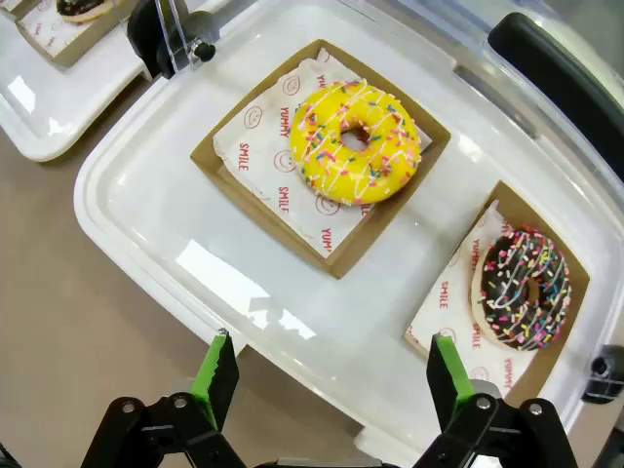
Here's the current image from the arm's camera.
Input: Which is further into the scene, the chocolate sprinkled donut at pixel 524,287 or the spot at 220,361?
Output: the chocolate sprinkled donut at pixel 524,287
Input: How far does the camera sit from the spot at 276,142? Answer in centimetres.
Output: about 25.8 centimetres
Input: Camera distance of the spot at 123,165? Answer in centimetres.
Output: about 23.6 centimetres
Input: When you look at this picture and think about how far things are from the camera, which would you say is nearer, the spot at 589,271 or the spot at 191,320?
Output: the spot at 191,320
